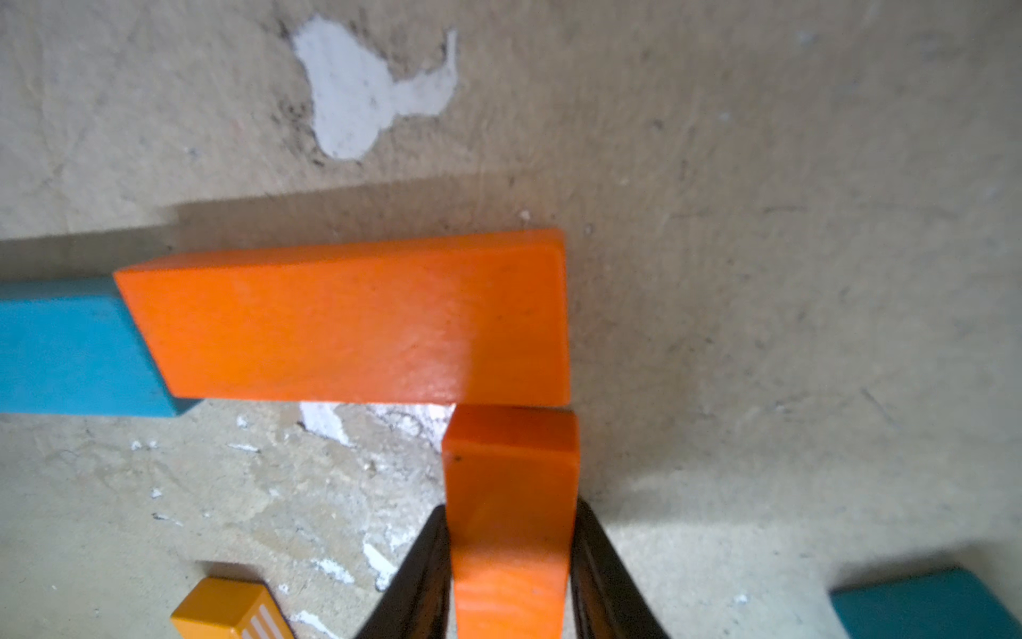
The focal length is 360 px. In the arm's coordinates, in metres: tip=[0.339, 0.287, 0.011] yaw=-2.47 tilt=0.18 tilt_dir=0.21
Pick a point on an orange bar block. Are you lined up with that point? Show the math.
Orange bar block: pixel (355, 315)
Going straight down, the gripper lands at: (510, 522)
Offset right in the picture ~ -0.028 m
Offset up in the picture ~ 0.058 m
Picture right, in the arm's axes = (cos(yaw), sin(yaw)) = (cos(-2.47), sin(-2.47)) = (-0.783, -0.622)
Picture up, in the arm's axes = (-sin(yaw), cos(yaw)) = (0.622, -0.783)
Move = offset right * picture right + offset up * picture up = -0.028 * (-0.783, -0.622) + 0.058 * (0.622, -0.783) = (0.058, -0.028) m
Goal = tip + move = (0.339, 0.287) + (0.058, -0.028) = (0.397, 0.259) m
Length of the move = sqrt(0.058**2 + (-0.028)**2) = 0.064 m
Lined up (within 0.02 m)? 0.064 >= 0.02, so no
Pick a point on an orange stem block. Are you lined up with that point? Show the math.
Orange stem block: pixel (512, 469)
Going straight down, the gripper lands at: (510, 522)
Offset right in the picture ~ 0.001 m
Offset up in the picture ~ 0.027 m
Picture right, in the arm's axes = (cos(yaw), sin(yaw)) = (cos(-2.47), sin(-2.47)) = (-0.783, -0.622)
Picture up, in the arm's axes = (-sin(yaw), cos(yaw)) = (0.622, -0.783)
Move = offset right * picture right + offset up * picture up = 0.001 * (-0.783, -0.622) + 0.027 * (0.622, -0.783) = (0.016, -0.022) m
Goal = tip + move = (0.339, 0.287) + (0.016, -0.022) = (0.355, 0.265) m
Length of the move = sqrt(0.016**2 + (-0.022)**2) = 0.027 m
Lined up (within 0.02 m)? 0.027 >= 0.02, so no
